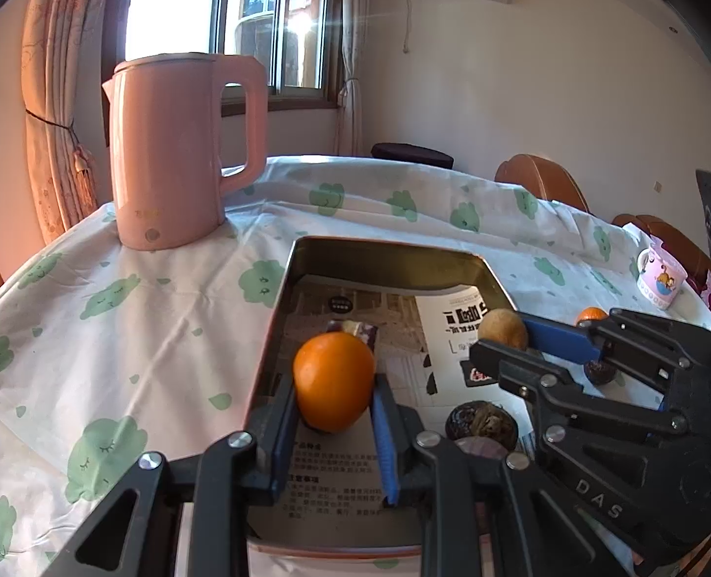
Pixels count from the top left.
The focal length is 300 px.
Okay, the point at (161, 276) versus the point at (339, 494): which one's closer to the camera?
the point at (339, 494)
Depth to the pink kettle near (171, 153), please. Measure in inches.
9.5 inches
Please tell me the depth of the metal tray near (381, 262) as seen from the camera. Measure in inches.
9.3 inches
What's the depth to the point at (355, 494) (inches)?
4.6 inches
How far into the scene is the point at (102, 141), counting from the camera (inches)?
23.2 inches
